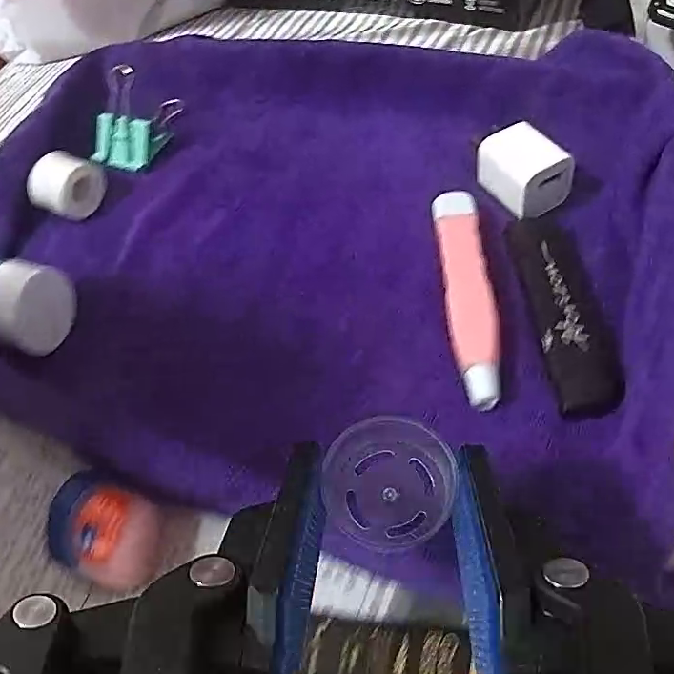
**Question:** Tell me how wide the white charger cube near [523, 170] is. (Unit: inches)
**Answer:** It's about 1.6 in across.

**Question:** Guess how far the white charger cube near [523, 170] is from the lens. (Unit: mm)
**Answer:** Approximately 214 mm.

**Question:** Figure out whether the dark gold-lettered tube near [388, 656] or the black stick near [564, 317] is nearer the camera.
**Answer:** The closer one is the dark gold-lettered tube.

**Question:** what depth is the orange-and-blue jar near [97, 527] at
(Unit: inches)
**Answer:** The orange-and-blue jar near [97, 527] sits about 6.4 in away.

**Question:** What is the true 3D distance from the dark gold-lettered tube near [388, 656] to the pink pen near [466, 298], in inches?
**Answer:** They're about 4.7 in apart.

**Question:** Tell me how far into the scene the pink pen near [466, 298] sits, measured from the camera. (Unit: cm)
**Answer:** Maybe 20.1 cm.

